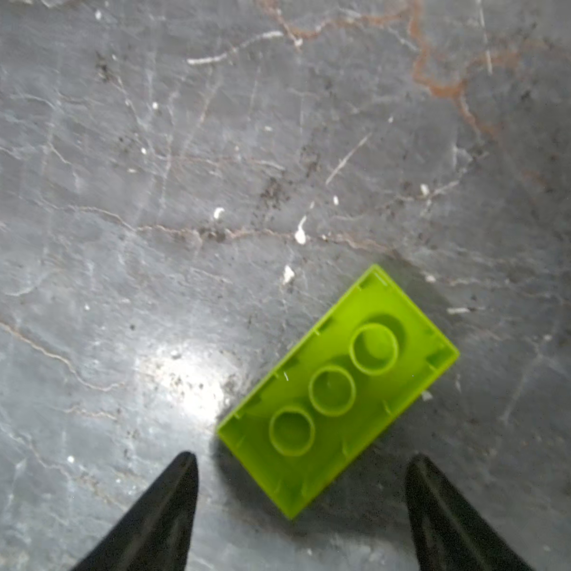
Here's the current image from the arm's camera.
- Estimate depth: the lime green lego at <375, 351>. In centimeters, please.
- approximately 9.0 centimeters
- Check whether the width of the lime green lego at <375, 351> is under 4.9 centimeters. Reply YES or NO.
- YES
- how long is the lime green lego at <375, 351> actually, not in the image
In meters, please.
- approximately 0.065 meters
